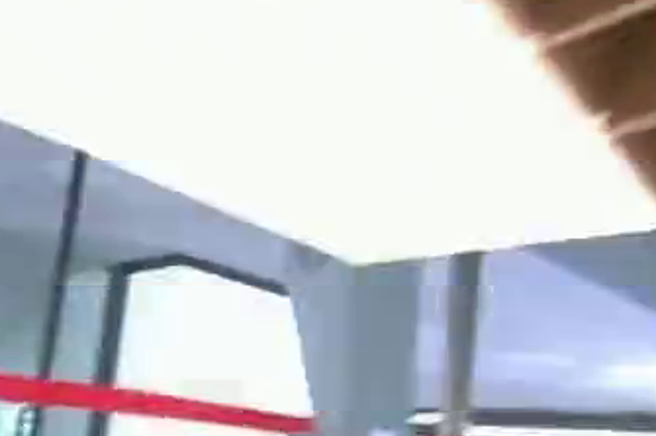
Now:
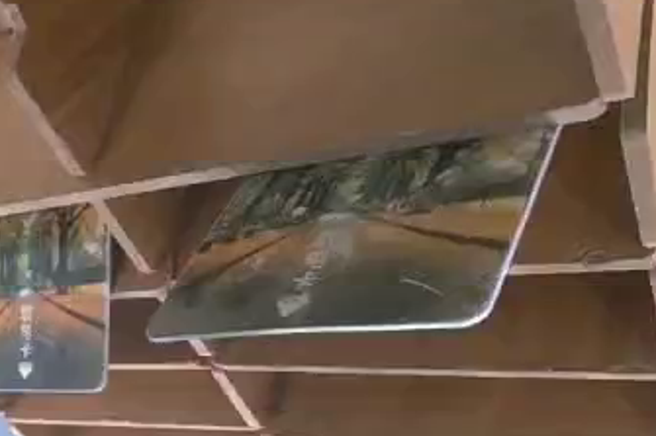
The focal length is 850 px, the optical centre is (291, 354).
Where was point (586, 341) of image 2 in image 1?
out of view
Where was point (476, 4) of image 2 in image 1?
out of view
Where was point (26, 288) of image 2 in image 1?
out of view
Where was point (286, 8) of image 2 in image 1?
out of view
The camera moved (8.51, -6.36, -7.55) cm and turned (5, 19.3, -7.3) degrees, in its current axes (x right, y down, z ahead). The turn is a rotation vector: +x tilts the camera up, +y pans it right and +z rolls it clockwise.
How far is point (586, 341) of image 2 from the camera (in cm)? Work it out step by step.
Match in image 1: out of view, so can't triangulate
Depth by eye ~ 15.1 cm
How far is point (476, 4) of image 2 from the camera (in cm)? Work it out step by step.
Match in image 1: out of view, so can't triangulate
Depth by eye ~ 12.8 cm
